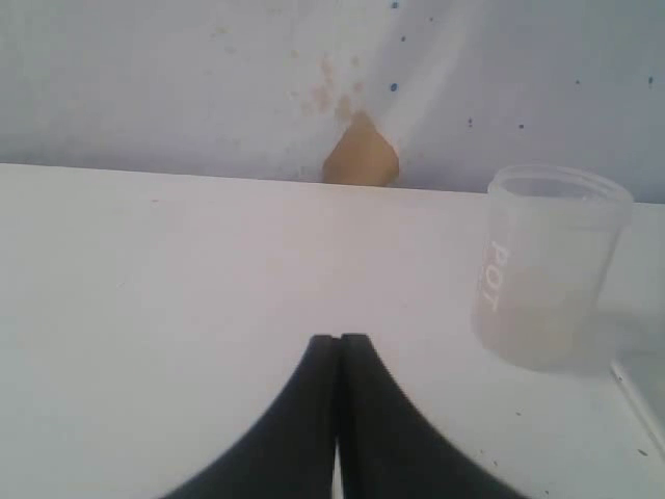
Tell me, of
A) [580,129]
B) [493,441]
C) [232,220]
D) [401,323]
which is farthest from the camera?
[580,129]

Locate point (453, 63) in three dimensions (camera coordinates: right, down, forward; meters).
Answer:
(0.165, -0.218, 0.689)

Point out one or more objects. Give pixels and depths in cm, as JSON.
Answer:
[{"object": "frosted translucent plastic cup", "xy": [546, 266], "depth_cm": 35.8}]

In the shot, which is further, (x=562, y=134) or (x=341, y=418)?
(x=562, y=134)

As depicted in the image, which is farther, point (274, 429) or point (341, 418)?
point (341, 418)

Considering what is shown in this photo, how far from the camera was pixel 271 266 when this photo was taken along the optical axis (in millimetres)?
523

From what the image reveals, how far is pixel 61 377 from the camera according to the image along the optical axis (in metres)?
0.38

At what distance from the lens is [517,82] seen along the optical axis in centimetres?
69.3

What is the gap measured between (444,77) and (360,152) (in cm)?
15.7

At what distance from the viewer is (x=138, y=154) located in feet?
2.56

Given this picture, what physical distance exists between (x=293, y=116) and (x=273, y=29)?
0.12 metres

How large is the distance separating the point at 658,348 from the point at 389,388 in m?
0.44

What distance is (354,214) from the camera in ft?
2.11

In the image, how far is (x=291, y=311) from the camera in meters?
0.46

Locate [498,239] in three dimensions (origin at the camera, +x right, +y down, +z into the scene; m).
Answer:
(0.122, 0.010, 0.375)

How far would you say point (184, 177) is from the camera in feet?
2.37

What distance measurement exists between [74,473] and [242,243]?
0.29 m

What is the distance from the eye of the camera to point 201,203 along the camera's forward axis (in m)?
0.65
